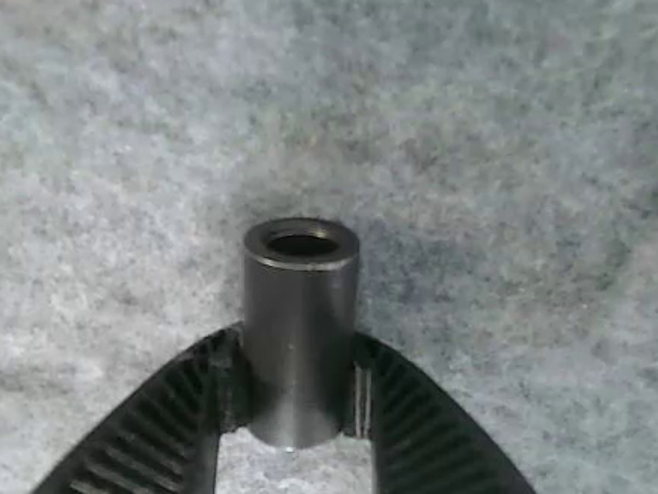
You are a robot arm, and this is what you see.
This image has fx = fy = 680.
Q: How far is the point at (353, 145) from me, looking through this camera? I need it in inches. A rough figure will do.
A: 4 inches
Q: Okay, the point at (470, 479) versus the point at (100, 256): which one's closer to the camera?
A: the point at (470, 479)
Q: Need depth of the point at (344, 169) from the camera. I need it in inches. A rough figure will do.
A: 4 inches
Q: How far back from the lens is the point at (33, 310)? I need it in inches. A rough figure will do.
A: 5 inches
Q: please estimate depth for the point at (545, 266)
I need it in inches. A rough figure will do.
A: 5 inches
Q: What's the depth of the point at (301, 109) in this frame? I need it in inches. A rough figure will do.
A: 4 inches
